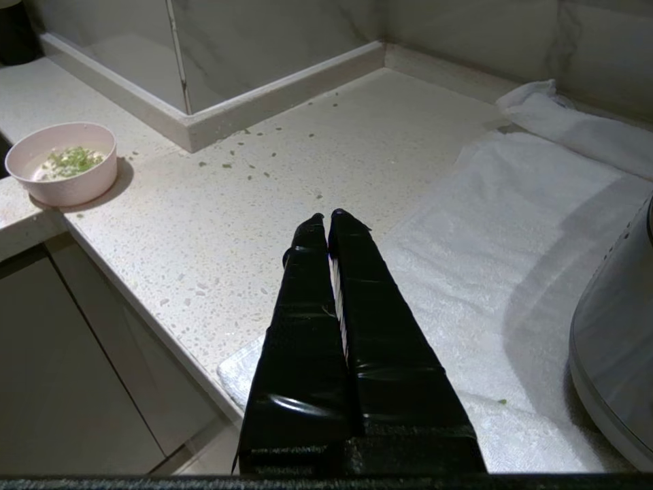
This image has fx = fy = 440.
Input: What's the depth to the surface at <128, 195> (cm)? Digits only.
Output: 50.4
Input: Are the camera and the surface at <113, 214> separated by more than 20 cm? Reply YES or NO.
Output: YES
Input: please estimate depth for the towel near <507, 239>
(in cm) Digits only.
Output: 45.6
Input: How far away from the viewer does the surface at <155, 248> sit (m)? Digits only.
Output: 0.442
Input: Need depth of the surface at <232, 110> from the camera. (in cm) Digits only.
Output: 59.3
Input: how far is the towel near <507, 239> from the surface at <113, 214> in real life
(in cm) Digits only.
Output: 41.8
